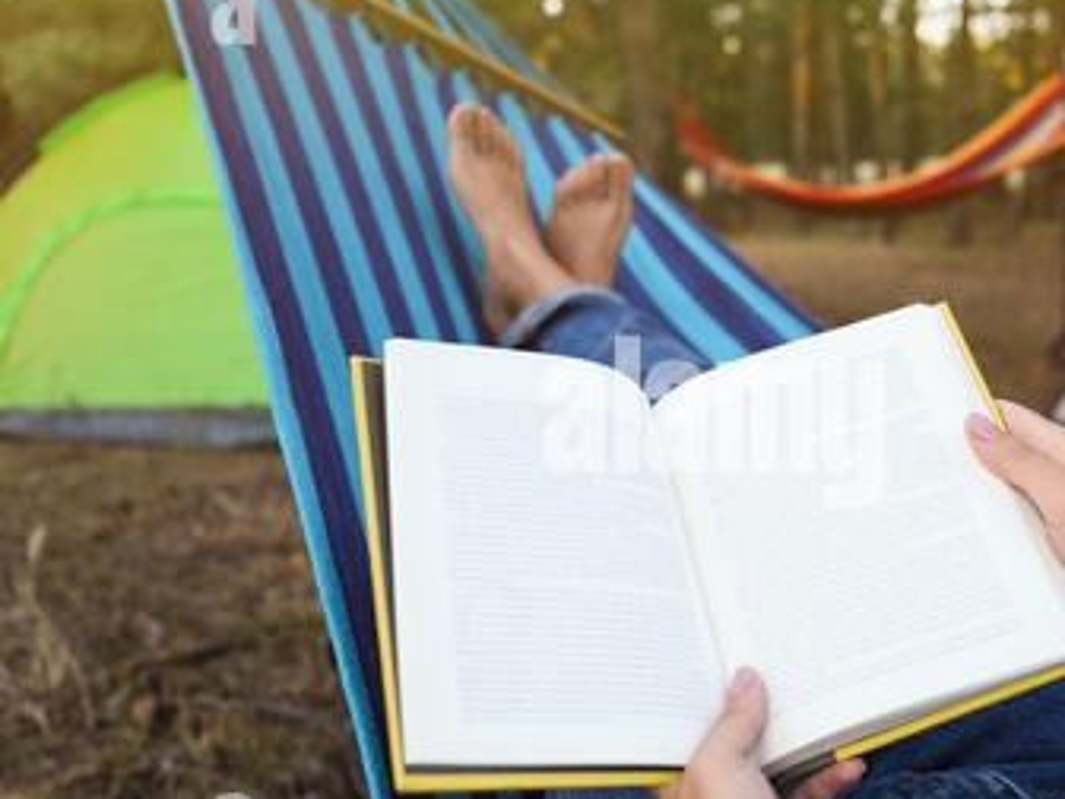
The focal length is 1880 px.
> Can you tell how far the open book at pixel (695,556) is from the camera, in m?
0.761 m.
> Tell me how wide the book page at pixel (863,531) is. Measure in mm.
123 mm.
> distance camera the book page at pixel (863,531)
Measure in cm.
74.6 cm.
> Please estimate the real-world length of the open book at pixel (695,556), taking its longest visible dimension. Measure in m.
0.258 m.
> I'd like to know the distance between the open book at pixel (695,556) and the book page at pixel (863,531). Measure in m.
0.069 m.
